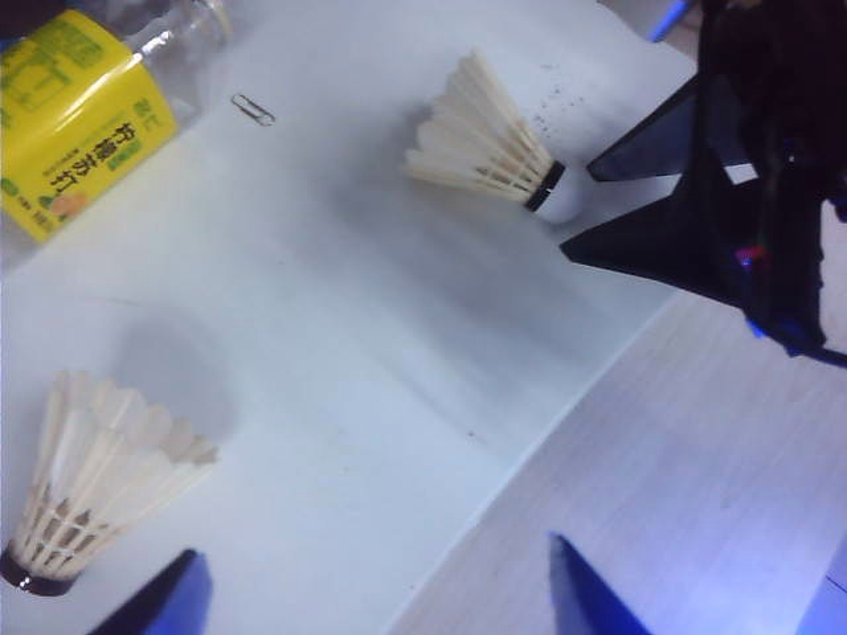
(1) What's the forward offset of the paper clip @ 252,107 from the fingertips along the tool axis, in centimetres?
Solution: 27.0
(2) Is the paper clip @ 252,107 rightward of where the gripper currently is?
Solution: No.
